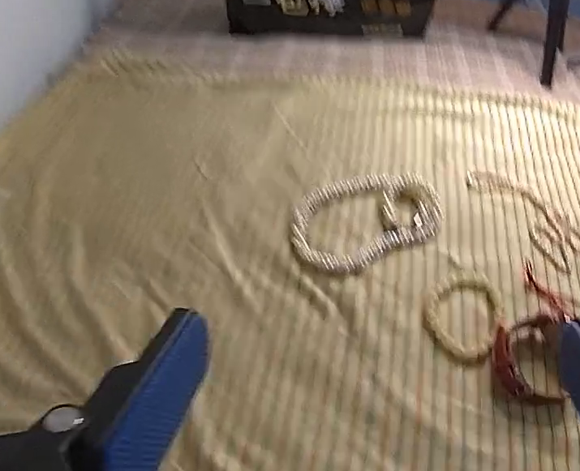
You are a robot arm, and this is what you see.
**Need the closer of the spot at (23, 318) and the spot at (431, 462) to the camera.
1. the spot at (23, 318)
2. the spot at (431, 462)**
2

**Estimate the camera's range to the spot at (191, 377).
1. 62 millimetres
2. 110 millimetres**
2

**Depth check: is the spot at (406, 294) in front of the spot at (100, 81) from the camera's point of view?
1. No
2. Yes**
2

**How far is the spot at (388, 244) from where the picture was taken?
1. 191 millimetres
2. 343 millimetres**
2

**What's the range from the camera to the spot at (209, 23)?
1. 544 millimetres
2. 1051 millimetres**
1

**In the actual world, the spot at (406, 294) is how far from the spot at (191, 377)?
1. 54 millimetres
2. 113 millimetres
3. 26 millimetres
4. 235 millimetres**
4

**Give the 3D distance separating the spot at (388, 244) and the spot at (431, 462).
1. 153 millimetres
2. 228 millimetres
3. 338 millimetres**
1

